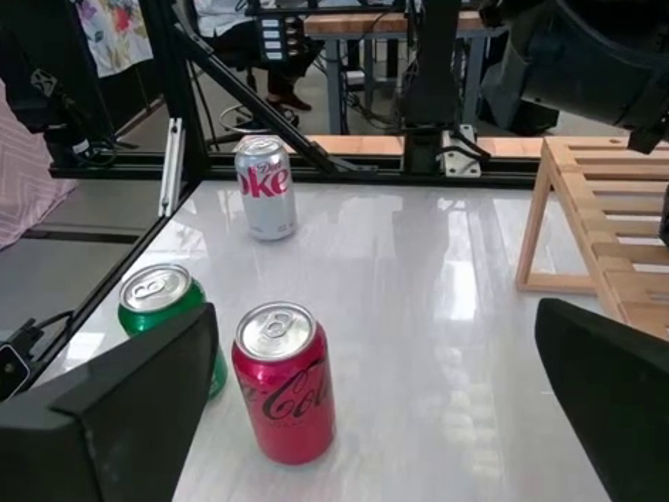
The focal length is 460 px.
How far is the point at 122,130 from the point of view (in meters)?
3.32

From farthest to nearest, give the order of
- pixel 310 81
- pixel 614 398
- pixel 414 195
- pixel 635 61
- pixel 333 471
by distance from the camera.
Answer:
pixel 310 81
pixel 414 195
pixel 333 471
pixel 635 61
pixel 614 398

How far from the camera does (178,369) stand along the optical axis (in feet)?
0.28

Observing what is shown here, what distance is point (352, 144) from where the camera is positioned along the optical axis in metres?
0.84

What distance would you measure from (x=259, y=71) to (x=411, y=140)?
2444 millimetres

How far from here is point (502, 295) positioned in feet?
1.66

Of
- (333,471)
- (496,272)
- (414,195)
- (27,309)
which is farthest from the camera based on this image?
(27,309)

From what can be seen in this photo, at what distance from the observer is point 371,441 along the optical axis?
0.38 m

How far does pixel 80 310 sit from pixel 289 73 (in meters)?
2.08

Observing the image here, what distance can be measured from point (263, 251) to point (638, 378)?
1.797ft

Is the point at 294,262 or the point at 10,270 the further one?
the point at 10,270

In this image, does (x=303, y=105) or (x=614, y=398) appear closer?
(x=614, y=398)

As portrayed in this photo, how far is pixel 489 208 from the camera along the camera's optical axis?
0.65m

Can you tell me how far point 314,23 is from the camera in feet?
6.66

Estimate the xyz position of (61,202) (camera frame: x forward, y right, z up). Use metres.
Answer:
(2.679, -1.595, 0.283)

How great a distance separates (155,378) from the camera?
78mm

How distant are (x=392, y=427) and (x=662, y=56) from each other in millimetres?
313

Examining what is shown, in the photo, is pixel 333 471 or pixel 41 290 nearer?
pixel 333 471

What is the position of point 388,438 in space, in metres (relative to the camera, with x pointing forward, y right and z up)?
(0.377, 0.044, -0.154)

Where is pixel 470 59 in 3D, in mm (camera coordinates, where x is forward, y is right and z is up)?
(2055, 613, 862)

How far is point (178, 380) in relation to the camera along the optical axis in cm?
8.6

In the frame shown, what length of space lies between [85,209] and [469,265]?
2575 millimetres

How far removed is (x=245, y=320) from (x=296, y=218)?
323 millimetres
